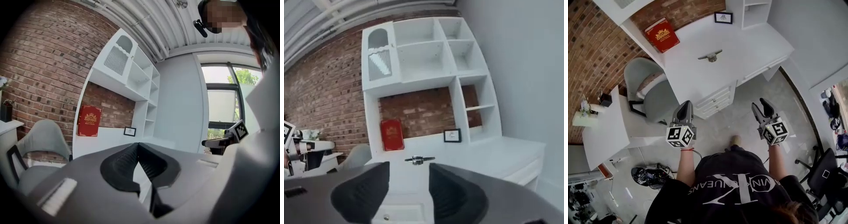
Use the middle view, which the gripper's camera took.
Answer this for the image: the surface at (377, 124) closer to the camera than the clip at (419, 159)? no
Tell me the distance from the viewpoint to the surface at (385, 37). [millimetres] 682 millimetres
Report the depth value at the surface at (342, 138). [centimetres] 88.3 centimetres
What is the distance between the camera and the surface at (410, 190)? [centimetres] 28.3 centimetres
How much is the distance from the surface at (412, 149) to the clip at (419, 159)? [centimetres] 30.7 centimetres
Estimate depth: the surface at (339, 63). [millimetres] 948 millimetres
